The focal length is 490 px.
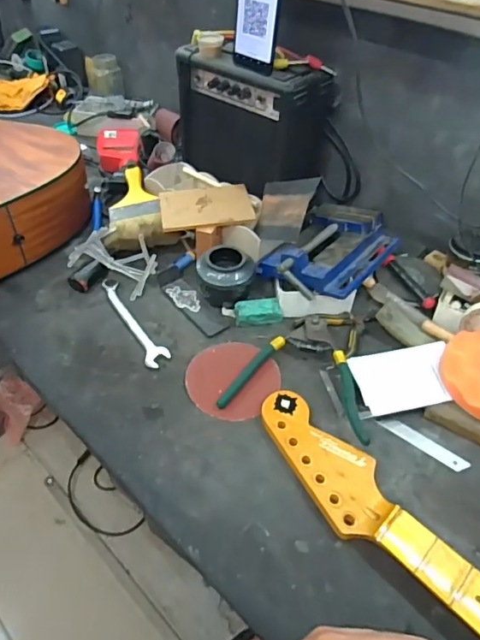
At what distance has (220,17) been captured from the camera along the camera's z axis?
0.89 m

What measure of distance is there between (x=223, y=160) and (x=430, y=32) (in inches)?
14.45

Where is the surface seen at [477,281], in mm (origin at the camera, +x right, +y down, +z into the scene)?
(311, -52, 648)

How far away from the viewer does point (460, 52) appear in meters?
0.63

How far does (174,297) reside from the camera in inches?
28.77

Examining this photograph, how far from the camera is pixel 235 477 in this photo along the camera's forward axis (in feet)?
1.79

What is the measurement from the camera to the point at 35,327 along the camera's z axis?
0.69 metres

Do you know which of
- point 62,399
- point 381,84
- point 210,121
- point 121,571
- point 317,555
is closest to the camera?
point 317,555

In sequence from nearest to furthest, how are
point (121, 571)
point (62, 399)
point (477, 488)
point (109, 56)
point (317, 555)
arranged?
point (317, 555) → point (477, 488) → point (62, 399) → point (109, 56) → point (121, 571)

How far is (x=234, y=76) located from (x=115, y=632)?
45.05 inches

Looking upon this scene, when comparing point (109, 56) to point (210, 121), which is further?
point (109, 56)

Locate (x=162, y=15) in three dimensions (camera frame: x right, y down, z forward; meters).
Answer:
(-0.162, -0.630, 0.956)

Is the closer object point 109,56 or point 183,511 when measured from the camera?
point 183,511

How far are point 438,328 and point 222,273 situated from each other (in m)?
0.31

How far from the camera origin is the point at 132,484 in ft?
1.80

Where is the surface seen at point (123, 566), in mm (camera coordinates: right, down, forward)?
(-271, 567, 1208)

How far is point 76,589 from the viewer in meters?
1.20

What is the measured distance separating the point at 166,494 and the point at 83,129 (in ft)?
2.87

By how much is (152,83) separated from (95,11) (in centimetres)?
22.8

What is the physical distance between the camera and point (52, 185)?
0.75m

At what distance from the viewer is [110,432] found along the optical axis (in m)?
0.58

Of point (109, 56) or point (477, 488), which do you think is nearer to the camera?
point (477, 488)

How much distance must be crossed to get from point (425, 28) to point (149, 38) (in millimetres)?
627
